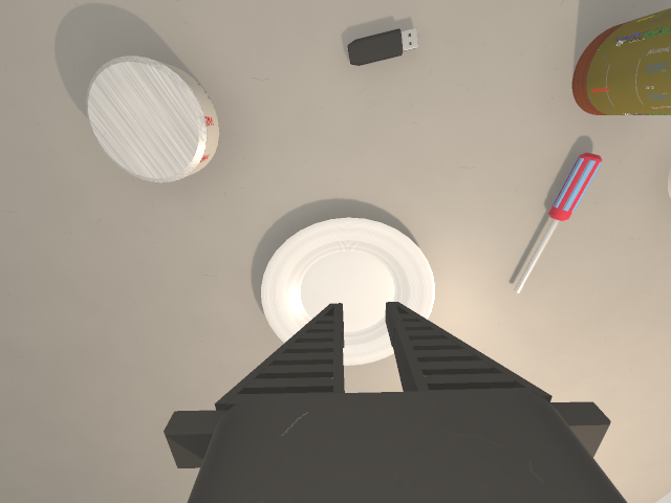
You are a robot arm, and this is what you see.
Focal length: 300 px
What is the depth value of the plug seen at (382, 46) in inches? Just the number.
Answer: 8.6
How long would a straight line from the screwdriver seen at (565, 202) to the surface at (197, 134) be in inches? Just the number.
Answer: 12.0
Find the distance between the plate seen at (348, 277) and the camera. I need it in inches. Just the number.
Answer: 12.0
